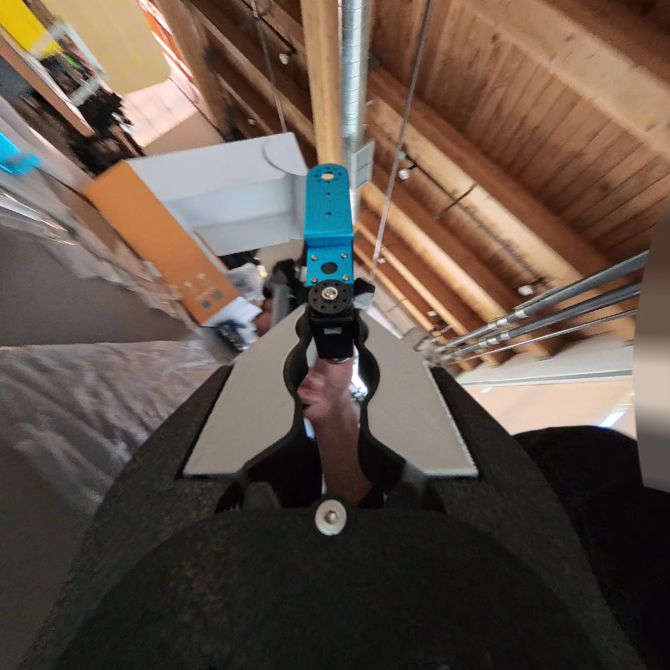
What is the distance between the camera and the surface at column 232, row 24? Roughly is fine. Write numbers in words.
Four hundred sixty-eight centimetres
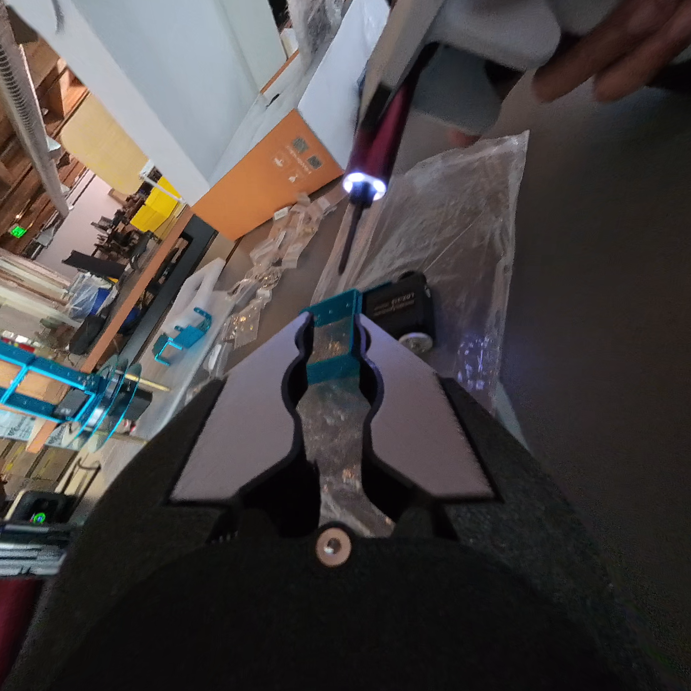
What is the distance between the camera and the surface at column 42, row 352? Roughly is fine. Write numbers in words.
Three hundred eight centimetres
